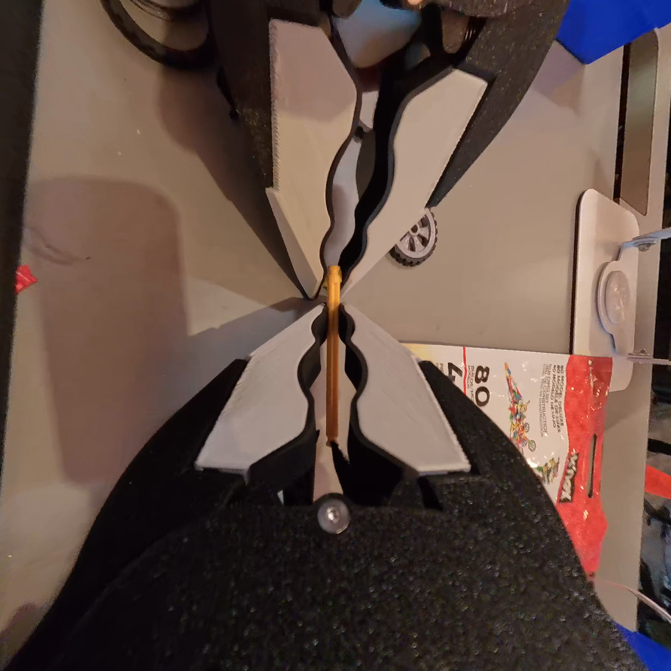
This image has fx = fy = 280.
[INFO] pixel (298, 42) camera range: 7.2 cm.
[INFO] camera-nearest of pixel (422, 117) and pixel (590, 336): Pixel (422, 117).
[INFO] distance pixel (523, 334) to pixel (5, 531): 34.0 cm.
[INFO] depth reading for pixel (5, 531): 10.2 cm.
